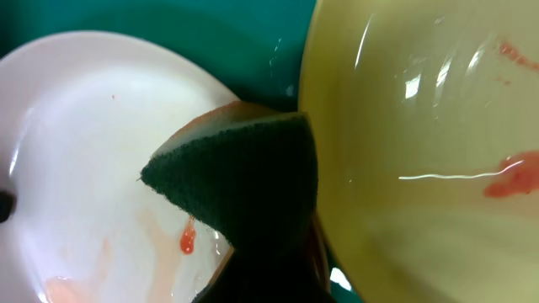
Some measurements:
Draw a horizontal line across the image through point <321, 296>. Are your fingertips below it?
No
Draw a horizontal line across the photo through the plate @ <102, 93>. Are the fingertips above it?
No
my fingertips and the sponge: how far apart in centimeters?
About 3.9 cm
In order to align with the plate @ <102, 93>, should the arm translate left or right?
Left
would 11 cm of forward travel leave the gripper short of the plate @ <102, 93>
No
